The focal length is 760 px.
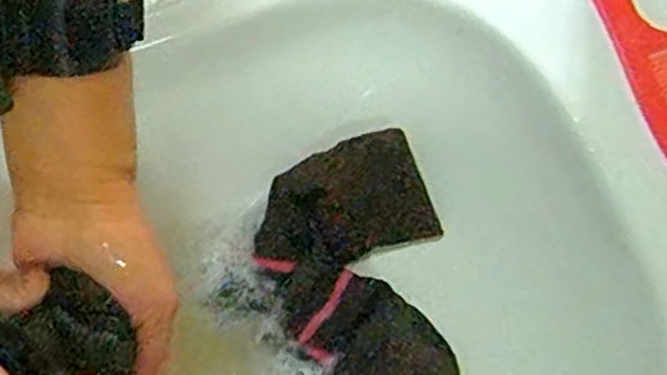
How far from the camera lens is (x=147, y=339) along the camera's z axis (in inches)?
13.23

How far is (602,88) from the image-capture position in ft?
1.363

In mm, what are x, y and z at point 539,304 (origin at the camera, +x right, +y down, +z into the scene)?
(111, 63, 437)

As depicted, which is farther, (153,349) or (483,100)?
(483,100)

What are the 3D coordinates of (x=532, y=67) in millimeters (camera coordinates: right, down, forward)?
(105, -65, 417)

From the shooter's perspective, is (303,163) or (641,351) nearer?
(641,351)

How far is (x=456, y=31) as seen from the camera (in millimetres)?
422

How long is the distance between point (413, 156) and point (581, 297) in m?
0.116

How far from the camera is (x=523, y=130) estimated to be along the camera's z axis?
0.425m

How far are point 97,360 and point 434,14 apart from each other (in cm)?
25.2

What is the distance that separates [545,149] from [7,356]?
287mm

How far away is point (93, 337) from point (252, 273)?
0.507ft

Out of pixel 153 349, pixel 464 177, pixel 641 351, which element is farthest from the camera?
pixel 464 177

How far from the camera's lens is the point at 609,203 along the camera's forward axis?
0.407 metres

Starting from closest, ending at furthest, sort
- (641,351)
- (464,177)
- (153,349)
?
1. (153,349)
2. (641,351)
3. (464,177)

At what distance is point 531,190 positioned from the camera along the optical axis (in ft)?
1.409

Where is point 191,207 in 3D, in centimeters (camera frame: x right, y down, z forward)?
(-8.8, 1.2, 46.3)

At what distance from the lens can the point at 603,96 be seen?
414 mm

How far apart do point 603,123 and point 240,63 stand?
20.2 cm

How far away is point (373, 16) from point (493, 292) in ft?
0.561

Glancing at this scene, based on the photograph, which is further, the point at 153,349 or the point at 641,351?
the point at 641,351

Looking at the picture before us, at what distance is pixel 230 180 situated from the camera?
46.5 cm

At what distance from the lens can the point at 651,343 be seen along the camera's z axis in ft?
1.304
